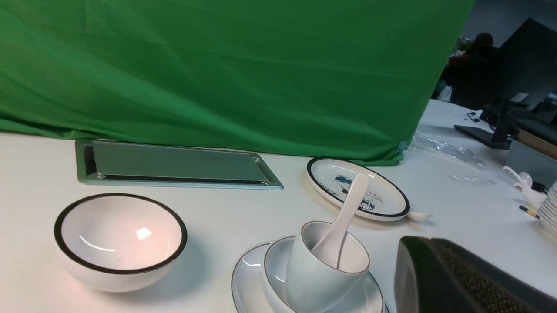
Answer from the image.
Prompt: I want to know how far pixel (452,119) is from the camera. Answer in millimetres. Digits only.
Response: 1620

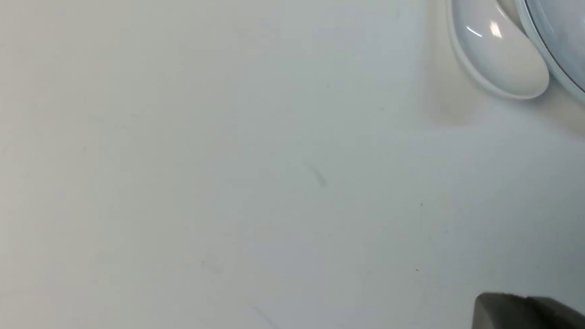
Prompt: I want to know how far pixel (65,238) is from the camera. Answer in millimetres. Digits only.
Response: 252

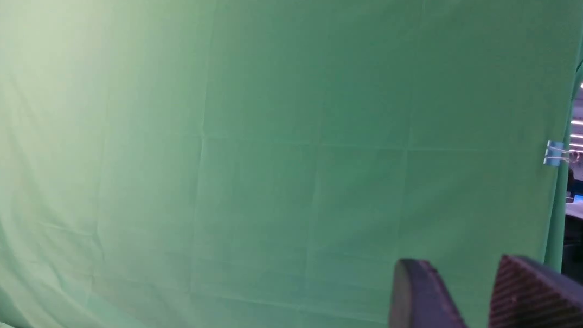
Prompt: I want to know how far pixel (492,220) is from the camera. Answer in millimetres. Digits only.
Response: 687

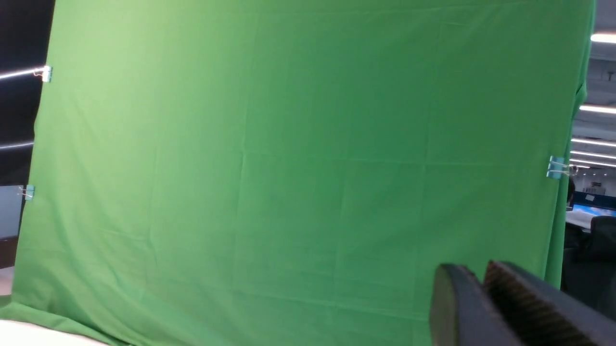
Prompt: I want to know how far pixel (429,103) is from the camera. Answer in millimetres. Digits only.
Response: 712

